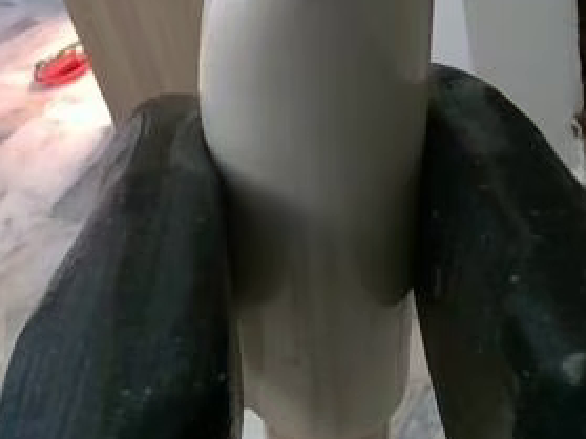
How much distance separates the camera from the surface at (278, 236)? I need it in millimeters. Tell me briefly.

Along the camera's viewing axis, the surface at (278, 236) is 80 mm out.

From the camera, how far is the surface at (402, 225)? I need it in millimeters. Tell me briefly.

The surface at (402, 225) has a depth from the camera of 83 mm.

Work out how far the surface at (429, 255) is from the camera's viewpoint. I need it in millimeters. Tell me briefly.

From the lens, the surface at (429, 255) is about 79 mm away.

